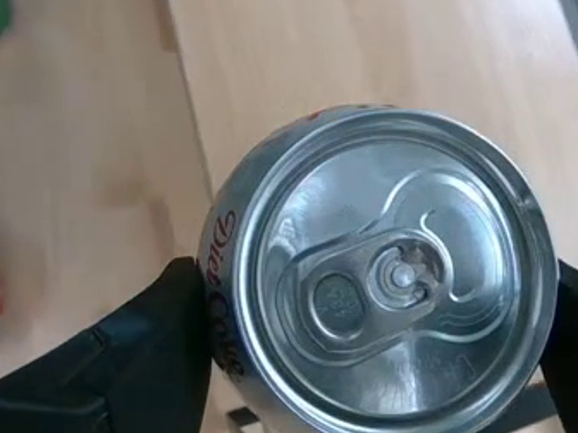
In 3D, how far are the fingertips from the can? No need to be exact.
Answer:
roughly 2 cm
